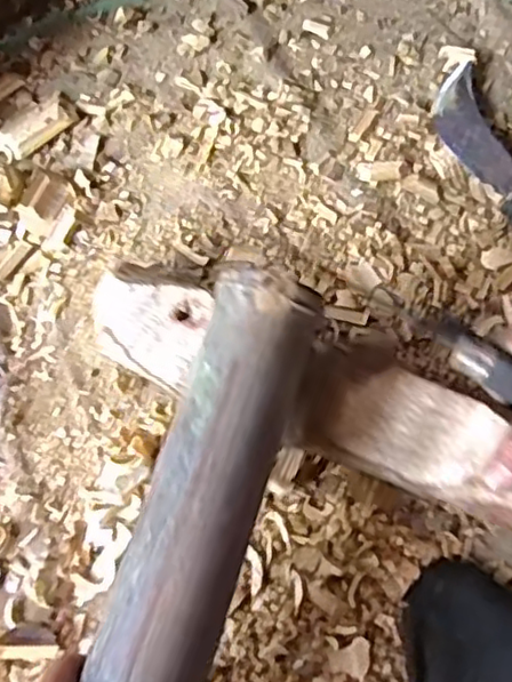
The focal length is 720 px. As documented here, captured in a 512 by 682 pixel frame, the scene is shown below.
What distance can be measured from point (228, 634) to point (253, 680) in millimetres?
32

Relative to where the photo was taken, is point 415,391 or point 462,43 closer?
point 415,391

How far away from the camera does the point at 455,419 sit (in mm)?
507

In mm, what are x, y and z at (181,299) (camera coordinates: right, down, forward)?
(-56, -32, 534)

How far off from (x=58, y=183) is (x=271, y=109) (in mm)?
200

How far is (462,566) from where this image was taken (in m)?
0.55

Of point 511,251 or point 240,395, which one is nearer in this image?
point 240,395

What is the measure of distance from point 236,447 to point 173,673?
0.392 ft

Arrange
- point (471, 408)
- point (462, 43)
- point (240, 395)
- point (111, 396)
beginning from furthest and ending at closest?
point (462, 43), point (111, 396), point (471, 408), point (240, 395)

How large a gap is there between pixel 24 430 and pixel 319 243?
0.28 metres

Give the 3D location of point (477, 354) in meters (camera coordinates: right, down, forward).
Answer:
(0.145, 0.007, 0.487)

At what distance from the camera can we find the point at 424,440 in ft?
1.66

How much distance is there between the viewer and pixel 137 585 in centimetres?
43.2

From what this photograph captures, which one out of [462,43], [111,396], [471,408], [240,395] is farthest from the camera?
[462,43]

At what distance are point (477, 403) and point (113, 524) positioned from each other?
10.79 inches

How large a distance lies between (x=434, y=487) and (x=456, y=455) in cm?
2.5

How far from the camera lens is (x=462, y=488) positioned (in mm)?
490

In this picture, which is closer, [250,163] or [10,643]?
[10,643]

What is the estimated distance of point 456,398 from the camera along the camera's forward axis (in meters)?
0.51

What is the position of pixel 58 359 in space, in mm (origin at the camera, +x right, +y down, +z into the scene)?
(-159, 13, 587)

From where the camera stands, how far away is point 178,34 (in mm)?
641

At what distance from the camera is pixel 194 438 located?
1.446 feet

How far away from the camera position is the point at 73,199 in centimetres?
60.2
